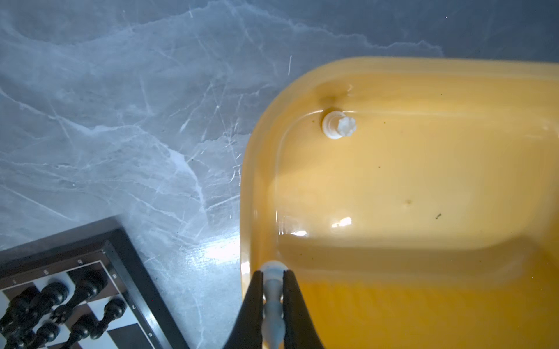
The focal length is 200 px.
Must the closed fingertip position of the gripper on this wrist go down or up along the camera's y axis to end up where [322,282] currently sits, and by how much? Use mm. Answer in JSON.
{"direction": "down", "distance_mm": 40}

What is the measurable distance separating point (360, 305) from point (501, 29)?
20.5 centimetres

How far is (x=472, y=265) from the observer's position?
0.171 meters

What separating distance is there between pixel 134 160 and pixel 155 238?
0.213 feet

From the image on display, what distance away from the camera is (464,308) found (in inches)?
6.41

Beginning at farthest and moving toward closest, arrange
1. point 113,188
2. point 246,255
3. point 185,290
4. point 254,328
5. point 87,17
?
point 185,290
point 113,188
point 87,17
point 246,255
point 254,328

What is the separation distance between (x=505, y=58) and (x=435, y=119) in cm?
5.6

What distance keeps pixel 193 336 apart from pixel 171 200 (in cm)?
14.0

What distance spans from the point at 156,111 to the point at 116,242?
10.5cm

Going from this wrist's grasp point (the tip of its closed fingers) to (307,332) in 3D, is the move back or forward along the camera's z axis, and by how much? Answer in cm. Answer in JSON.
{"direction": "back", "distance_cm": 3.4}

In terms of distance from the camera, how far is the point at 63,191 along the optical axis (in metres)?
0.160

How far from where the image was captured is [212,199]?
0.160 meters

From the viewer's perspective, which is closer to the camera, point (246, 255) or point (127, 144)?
point (246, 255)

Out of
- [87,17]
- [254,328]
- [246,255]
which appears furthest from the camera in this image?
[87,17]

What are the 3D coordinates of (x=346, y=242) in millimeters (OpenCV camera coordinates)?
(61, 57, 164)

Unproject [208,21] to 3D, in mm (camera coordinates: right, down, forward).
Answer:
(-42, -90, 128)

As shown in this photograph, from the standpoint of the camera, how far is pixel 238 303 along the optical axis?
0.187 m

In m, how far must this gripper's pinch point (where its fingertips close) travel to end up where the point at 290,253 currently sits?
0.075

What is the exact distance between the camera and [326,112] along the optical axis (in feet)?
0.454

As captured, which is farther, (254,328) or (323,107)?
(323,107)

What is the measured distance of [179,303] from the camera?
18.8 cm

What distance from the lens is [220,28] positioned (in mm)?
129

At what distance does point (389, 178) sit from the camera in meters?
0.150

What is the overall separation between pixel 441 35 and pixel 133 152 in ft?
0.756

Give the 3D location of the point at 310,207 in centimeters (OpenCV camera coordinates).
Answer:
(2.9, 2.8, 15.6)

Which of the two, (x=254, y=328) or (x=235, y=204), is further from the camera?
(x=235, y=204)

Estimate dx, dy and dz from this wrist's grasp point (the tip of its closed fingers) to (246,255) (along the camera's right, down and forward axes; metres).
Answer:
(-0.013, -0.009, 0.006)
